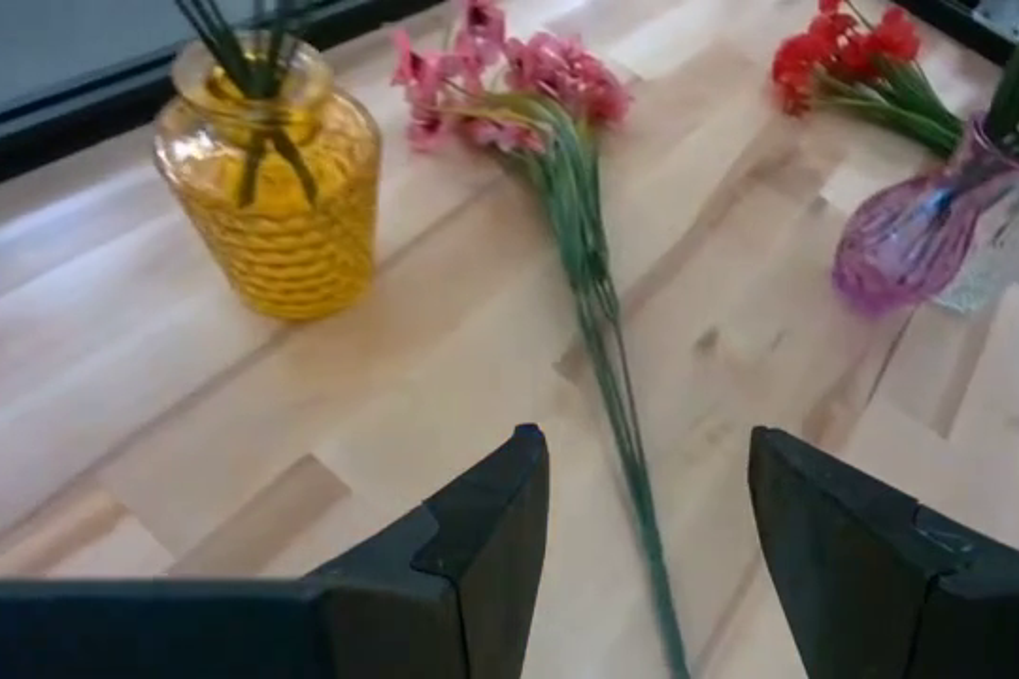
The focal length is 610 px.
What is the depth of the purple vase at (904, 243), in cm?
29.6
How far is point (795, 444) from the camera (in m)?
0.097
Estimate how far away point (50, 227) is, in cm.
25.6
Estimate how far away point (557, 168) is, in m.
0.318
